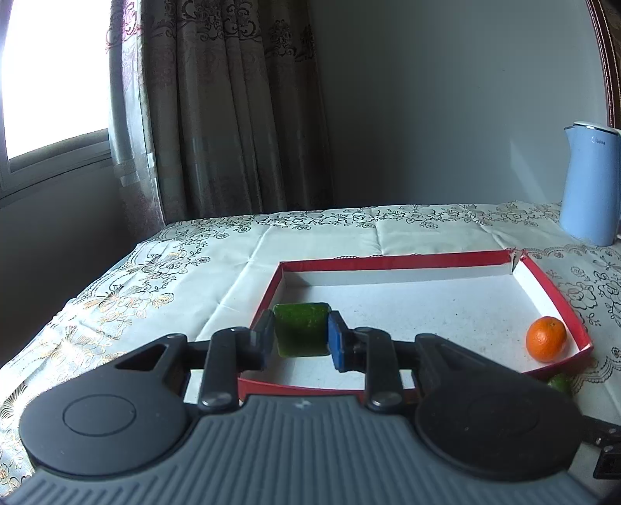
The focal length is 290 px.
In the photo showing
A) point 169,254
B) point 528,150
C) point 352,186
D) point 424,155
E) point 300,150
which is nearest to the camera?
point 169,254

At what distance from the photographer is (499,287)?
0.29 m

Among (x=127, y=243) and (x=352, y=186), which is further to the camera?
(x=352, y=186)

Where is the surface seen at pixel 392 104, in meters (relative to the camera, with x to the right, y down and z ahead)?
(0.360, -0.565, 1.019)

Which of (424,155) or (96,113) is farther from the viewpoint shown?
(424,155)

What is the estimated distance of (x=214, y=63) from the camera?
2.279 feet

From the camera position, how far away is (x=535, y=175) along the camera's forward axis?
30.54 inches

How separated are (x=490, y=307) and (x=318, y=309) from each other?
235mm

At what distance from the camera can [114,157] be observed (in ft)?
2.10

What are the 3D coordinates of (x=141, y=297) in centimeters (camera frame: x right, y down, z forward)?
(-22.5, 7.2, 35.7)

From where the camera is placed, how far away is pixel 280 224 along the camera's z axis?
1.850 ft

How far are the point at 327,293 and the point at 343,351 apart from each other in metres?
0.23

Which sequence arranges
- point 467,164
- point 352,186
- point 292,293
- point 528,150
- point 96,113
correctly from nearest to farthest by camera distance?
point 292,293
point 96,113
point 528,150
point 467,164
point 352,186

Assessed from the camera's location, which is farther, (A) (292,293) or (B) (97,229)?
(B) (97,229)

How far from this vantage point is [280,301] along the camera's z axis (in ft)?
1.06

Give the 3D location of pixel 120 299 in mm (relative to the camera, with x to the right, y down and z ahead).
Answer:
(-265, 78, 356)

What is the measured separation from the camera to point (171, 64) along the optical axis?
576 millimetres

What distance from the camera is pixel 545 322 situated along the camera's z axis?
0.590ft

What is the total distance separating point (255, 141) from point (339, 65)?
22.32 inches

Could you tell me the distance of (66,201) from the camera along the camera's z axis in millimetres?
582

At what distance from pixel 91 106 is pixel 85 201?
28.6 cm

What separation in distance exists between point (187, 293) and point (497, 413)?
372 mm

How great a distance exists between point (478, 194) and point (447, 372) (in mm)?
1112
